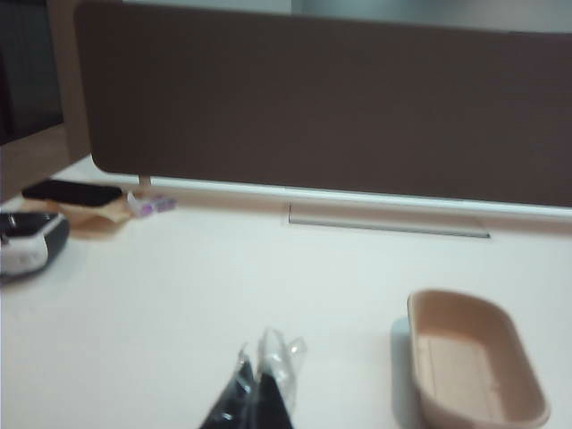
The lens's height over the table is 32.3 centimetres.
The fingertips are 25.0 centimetres off the table.
